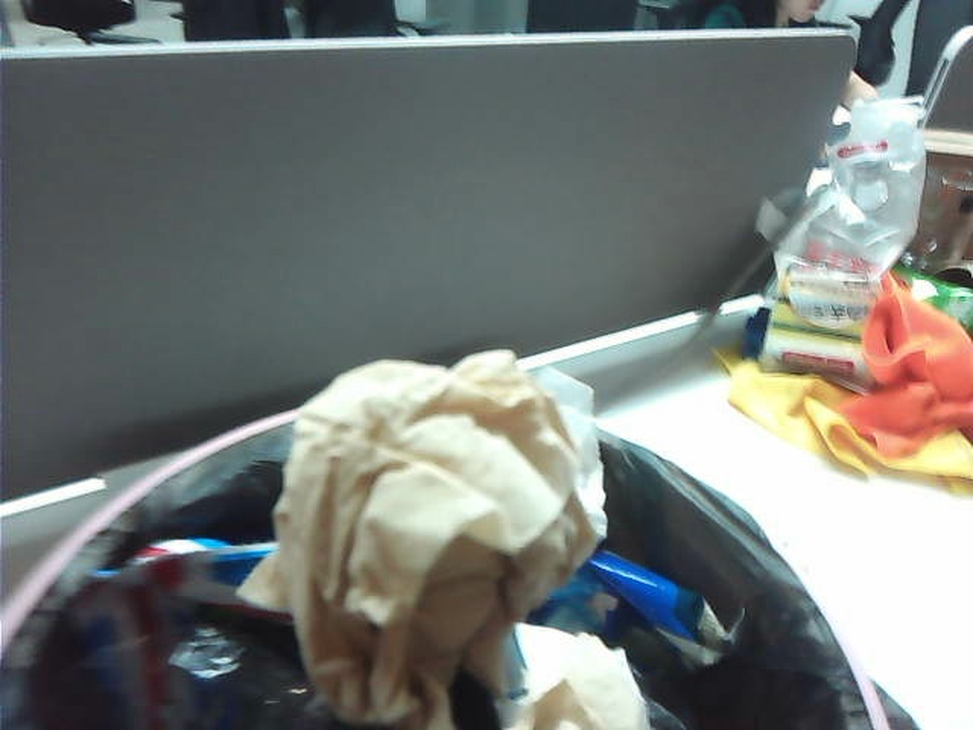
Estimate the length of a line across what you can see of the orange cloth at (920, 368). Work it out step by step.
True span ≈ 16.0 cm
Endpoints: (894, 456), (938, 310)
Span in the image = sqrt((938 - 894)^2 + (456 - 310)^2) = 152 px
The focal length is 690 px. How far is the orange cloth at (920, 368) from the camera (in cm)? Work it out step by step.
Depth = focal length * true span / span in the image = 690 * 16.0 / 152 = 72.6 cm
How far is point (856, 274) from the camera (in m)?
0.715
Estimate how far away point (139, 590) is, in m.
0.205
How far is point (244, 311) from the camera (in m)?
0.533
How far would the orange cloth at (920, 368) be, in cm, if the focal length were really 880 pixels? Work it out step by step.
Depth = focal length * true span / span in the image = 880 * 16.0 / 152 = 92.6 cm
